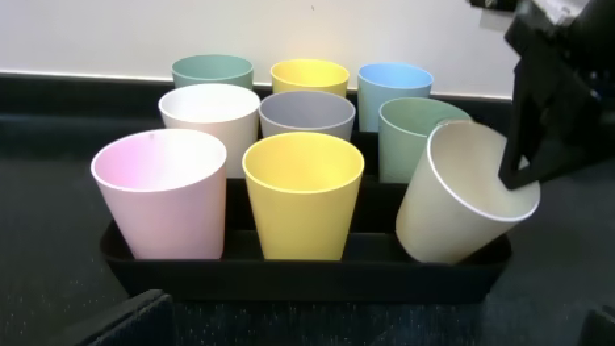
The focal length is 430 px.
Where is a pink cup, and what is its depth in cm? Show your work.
Pixel: (158, 171)
Edge pixels: (159, 129), (159, 258)
Apparent size = 258 - 129 = 129 px
Actual size ~ 8.6 cm
Depth = focal length * actual size / apparent size = 430 * 8.6 / 129 = 28.7 cm
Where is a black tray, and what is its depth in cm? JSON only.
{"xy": [377, 274], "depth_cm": 26.9}
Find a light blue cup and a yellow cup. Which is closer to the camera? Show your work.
Light blue cup: at (385, 88), depth ~ 39.1 cm
Yellow cup: at (304, 166), depth ~ 29.3 cm
Comparison: 29.3 < 39.1
Closer: yellow cup
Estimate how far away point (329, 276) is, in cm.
27.0
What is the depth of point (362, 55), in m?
0.460
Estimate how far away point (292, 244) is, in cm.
26.0
